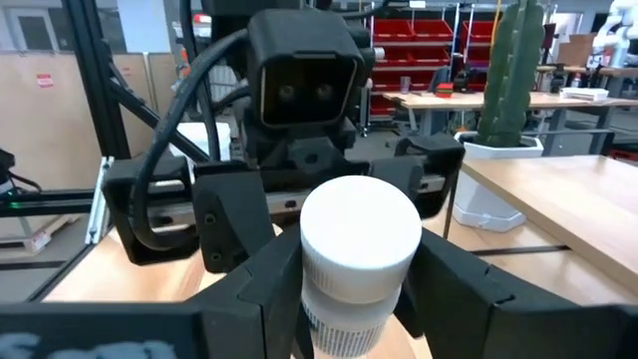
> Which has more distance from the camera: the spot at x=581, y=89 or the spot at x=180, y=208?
spot at x=581, y=89
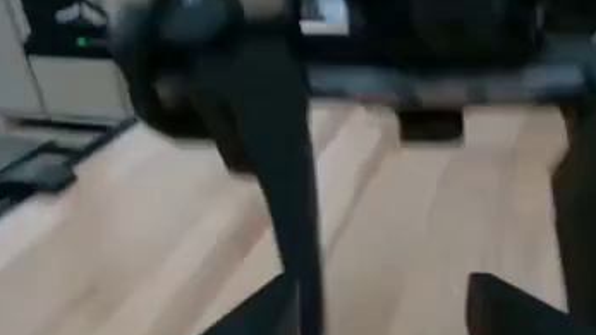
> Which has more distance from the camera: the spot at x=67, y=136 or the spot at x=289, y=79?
spot at x=67, y=136
